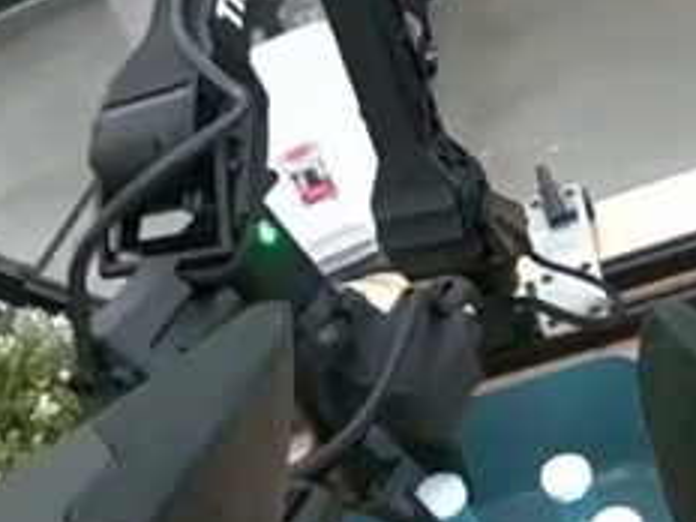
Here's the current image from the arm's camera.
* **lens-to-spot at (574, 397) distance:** 574 millimetres
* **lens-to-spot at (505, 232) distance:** 659 millimetres
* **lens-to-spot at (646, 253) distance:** 714 millimetres
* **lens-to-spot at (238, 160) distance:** 418 millimetres
